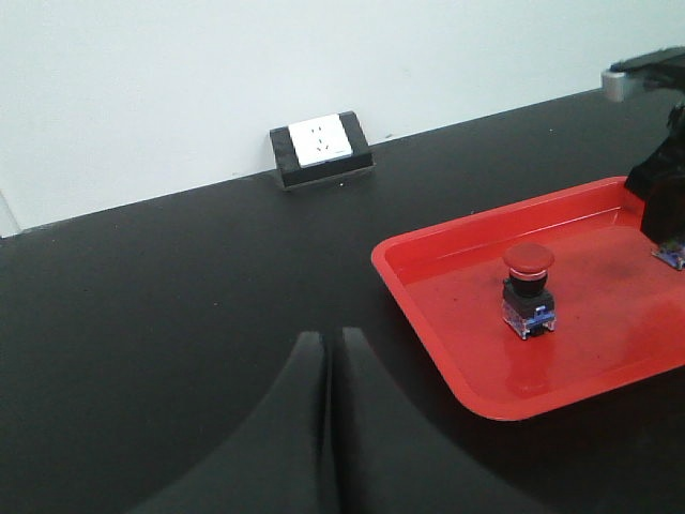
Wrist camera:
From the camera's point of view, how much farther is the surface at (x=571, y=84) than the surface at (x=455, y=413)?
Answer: Depth difference is 55.8 centimeters.
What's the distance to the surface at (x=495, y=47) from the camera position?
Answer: Somewhere near 89.6 centimeters.
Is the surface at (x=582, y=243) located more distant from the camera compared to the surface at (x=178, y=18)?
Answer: Nope
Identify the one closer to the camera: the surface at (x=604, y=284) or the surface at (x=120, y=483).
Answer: the surface at (x=120, y=483)
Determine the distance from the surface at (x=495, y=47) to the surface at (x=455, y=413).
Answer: Just about 69.2 centimeters.
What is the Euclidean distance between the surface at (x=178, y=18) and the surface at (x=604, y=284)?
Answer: About 65.1 centimeters, straight-line.
